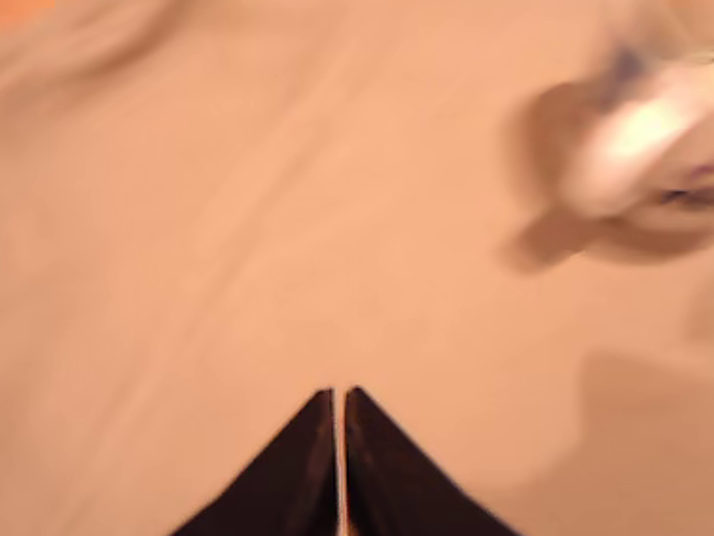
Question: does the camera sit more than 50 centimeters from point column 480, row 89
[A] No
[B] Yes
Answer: A

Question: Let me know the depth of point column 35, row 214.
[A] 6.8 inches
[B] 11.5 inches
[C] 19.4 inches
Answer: B

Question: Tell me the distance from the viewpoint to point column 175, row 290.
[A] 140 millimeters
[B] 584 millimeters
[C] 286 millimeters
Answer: C

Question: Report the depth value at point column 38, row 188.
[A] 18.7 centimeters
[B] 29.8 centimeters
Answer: B

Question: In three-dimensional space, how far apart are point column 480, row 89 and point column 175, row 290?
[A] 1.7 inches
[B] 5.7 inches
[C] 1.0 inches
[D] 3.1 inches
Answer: B

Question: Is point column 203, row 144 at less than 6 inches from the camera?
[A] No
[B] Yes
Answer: A

